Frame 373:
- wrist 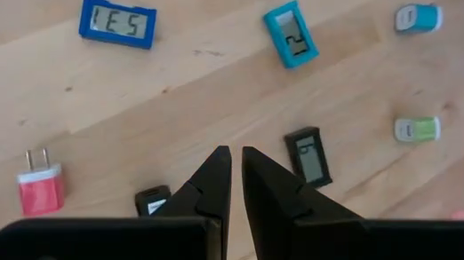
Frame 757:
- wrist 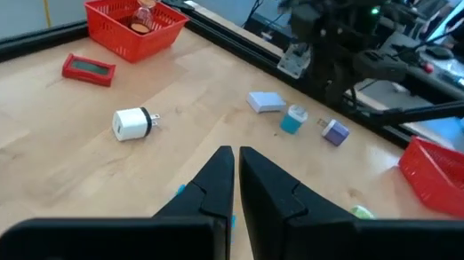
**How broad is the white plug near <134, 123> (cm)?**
~3.3 cm

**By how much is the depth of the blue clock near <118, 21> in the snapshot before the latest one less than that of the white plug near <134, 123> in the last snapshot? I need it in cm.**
5.9 cm

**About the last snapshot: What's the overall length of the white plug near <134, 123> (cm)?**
~5.7 cm

